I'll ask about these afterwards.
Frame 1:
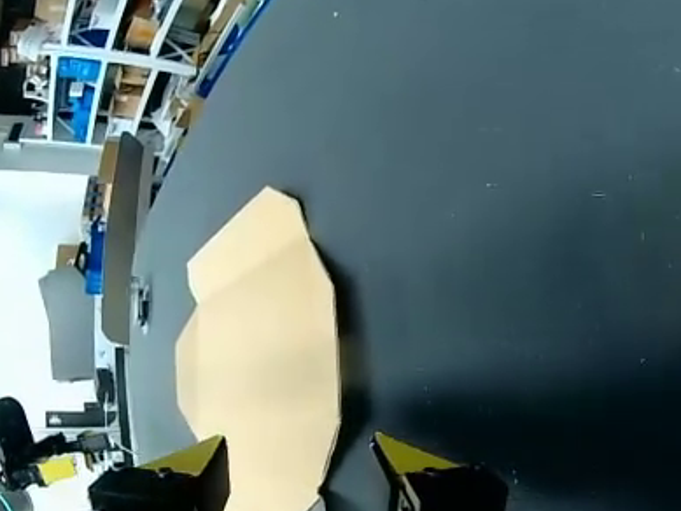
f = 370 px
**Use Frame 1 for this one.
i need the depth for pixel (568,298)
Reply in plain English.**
It's about 3.7 inches away.

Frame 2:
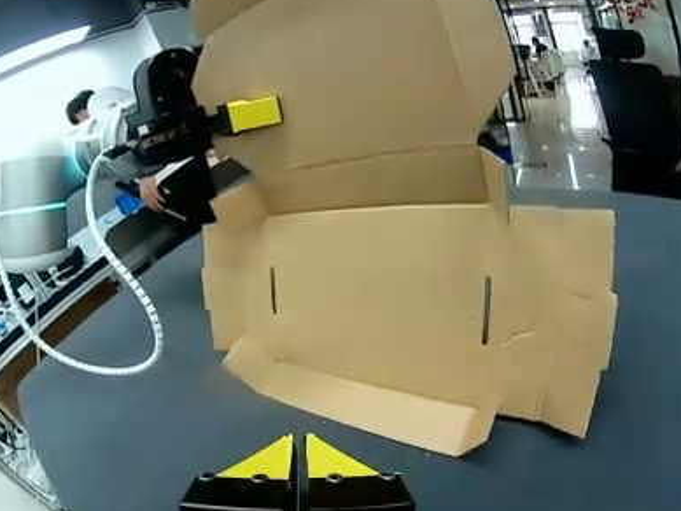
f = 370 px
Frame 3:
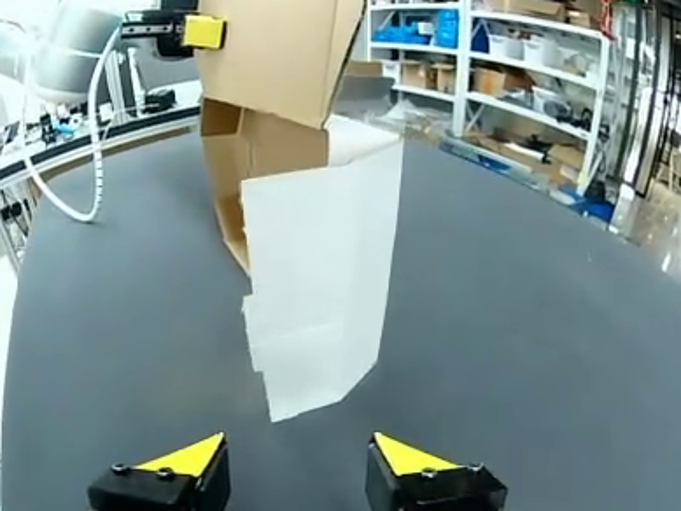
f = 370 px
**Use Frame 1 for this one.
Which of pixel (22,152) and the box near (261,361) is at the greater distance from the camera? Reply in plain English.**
Pixel (22,152) is the farther one.

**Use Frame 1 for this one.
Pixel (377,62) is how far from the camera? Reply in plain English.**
About 6.9 inches from the camera.

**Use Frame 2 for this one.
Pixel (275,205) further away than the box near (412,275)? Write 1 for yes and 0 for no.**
1

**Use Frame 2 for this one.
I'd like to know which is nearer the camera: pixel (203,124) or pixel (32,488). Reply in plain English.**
Should be pixel (203,124).

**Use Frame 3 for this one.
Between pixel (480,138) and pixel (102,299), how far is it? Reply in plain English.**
My estimate is 115.8 inches.

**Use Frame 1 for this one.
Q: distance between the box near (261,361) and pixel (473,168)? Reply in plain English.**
Straight line: 6.7 inches.

